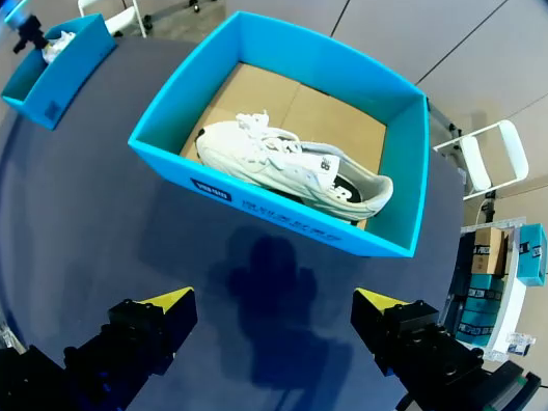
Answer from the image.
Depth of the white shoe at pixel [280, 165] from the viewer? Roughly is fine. Approx. 26 cm
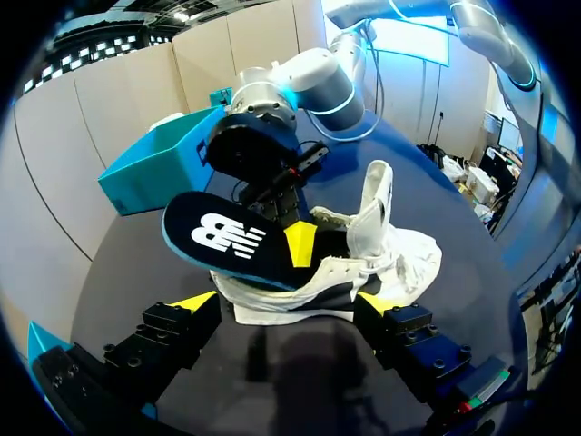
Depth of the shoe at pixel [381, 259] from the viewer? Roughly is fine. Approx. 16 cm
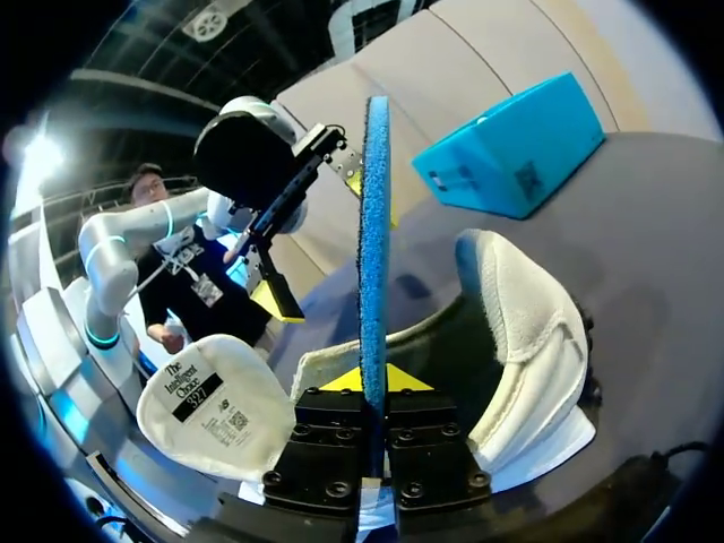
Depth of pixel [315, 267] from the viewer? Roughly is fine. Approx. 201 cm
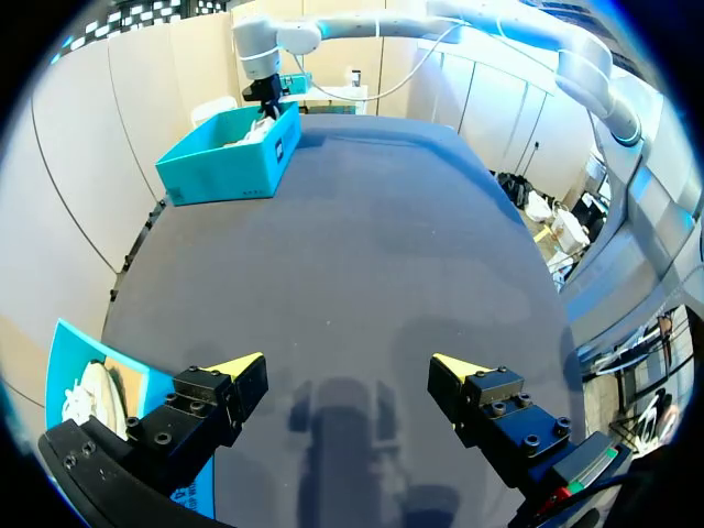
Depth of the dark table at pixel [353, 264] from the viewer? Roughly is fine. Approx. 38 cm
